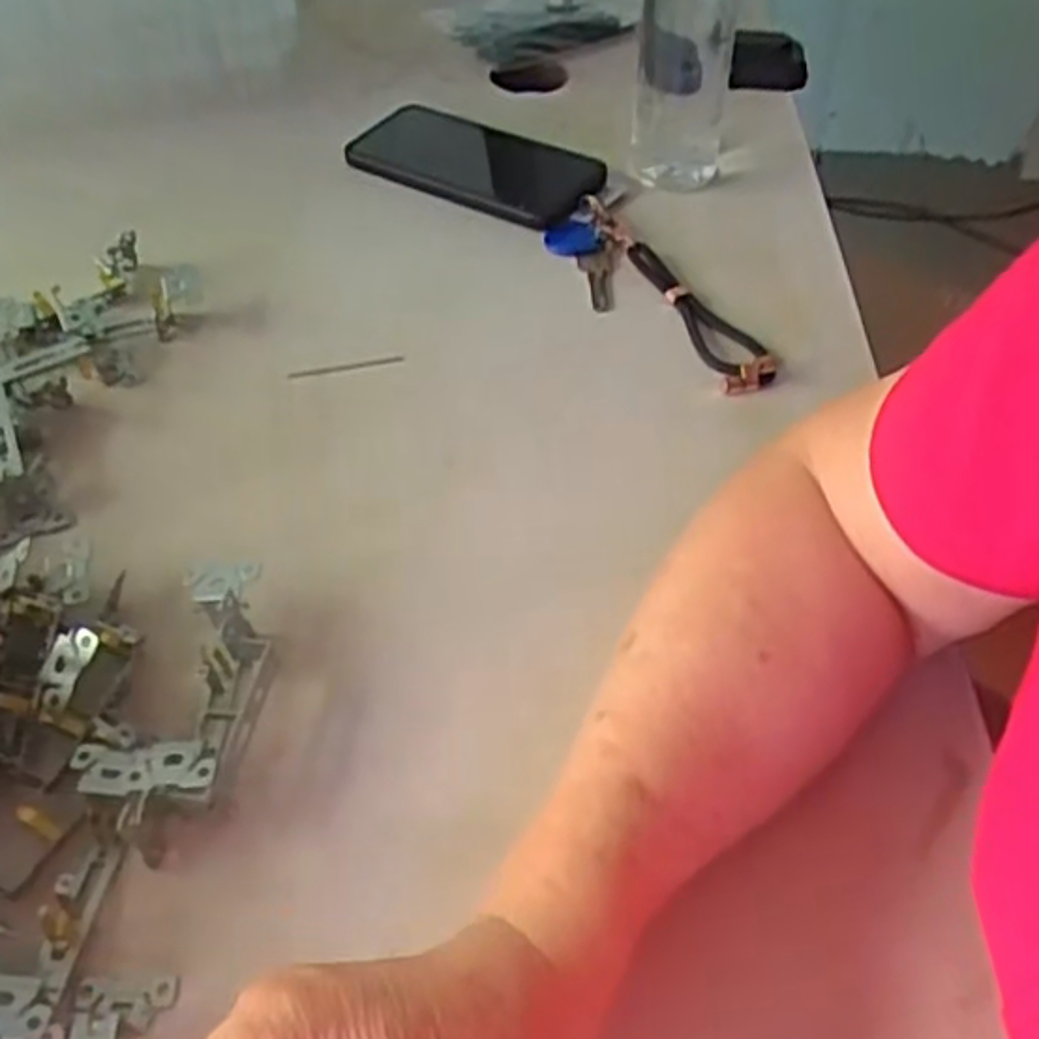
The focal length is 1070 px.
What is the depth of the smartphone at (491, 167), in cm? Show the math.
Edges: (362, 133), (584, 200)
Physical span across the line of sight ≈ 15.3 cm
Apparent span = √((584 − 362)² + (200 − 133)²) = 232 px
Depth = focal length × physical span ÷ apparent span = 1070 × 15.3 ÷ 232 = 70.6 cm
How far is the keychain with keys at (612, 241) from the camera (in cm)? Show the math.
Edges: (578, 207), (748, 392)
Physical span across the line of sight ≈ 14.6 cm
Apparent span = √((748 − 578)² + (392 − 207)²) = 251 px
Depth = focal length × physical span ÷ apparent span = 1070 × 14.6 ÷ 251 = 62.2 cm
